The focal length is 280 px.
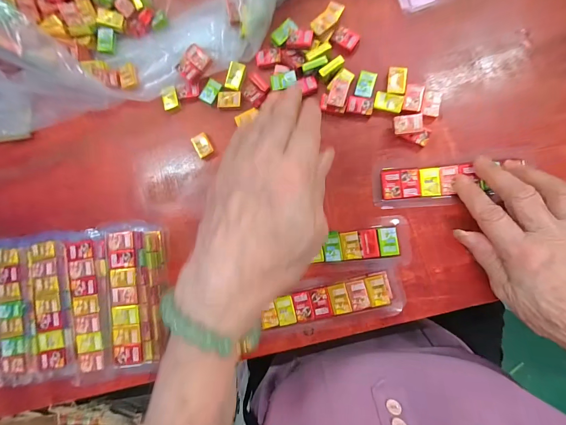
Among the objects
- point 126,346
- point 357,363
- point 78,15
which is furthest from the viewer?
point 78,15

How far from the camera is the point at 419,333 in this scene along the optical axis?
12.85 inches

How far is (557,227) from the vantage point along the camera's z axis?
0.675ft

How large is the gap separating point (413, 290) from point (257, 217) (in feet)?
0.622

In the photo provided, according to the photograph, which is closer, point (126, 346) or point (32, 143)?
point (126, 346)

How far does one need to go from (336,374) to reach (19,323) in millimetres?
311

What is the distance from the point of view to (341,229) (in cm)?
27.1

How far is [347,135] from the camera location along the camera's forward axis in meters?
0.283

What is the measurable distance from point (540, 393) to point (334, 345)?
1.327 feet

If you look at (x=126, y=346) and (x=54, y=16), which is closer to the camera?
(x=126, y=346)

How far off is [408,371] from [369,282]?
0.104m

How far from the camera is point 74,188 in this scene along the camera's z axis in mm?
337

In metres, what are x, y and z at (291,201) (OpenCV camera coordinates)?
(0.005, -0.006, 0.154)

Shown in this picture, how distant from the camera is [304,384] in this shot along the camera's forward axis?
0.863ft

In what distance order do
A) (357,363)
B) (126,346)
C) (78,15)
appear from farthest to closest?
1. (78,15)
2. (357,363)
3. (126,346)

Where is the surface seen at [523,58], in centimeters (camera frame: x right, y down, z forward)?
(22.6, -14.5, 26.3)

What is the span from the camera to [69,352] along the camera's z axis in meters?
0.258

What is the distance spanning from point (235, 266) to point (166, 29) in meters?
0.293

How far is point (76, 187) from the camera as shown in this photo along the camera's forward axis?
1.111 ft

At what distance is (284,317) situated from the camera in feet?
0.853

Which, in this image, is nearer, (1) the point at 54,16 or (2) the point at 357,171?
(2) the point at 357,171

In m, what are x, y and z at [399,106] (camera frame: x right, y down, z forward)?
(0.111, -0.101, 0.267)

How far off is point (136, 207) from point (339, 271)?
9.01 inches
